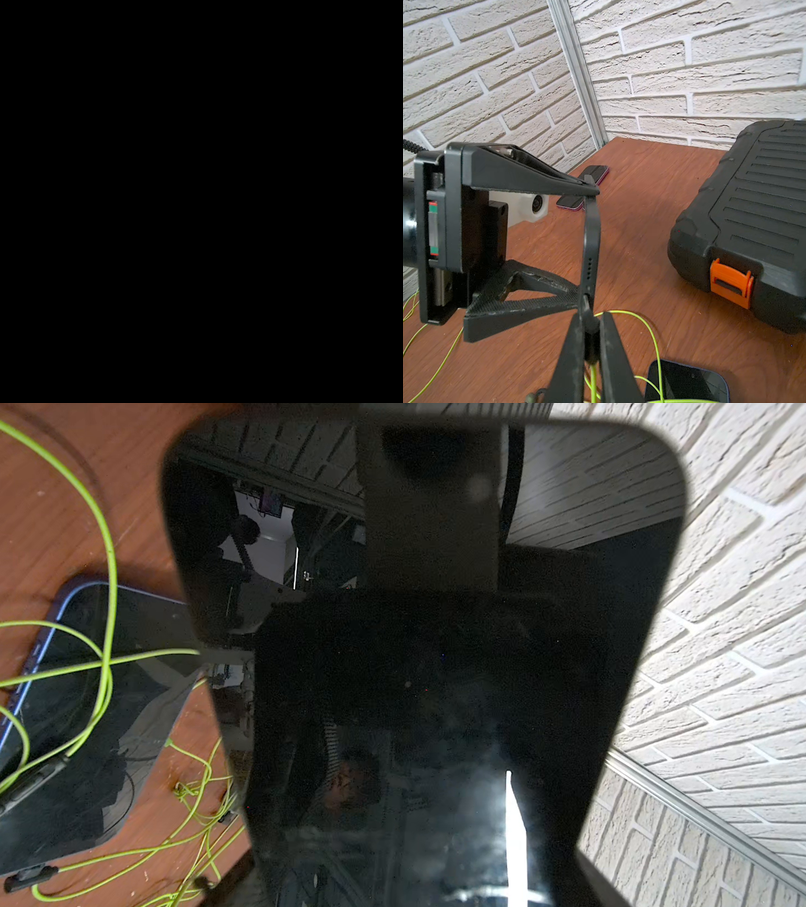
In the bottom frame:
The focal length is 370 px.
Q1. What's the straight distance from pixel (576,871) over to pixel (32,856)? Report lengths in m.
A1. About 0.259 metres apart.

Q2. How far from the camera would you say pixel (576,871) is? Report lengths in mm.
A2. Maybe 73 millimetres.

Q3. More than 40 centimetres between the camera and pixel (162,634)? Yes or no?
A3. No.

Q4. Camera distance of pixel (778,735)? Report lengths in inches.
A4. I'd say 20.2 inches.

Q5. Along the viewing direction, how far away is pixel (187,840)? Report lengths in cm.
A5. Looks like 34.6 centimetres.

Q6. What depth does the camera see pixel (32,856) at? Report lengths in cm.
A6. Somewhere near 19.6 centimetres.

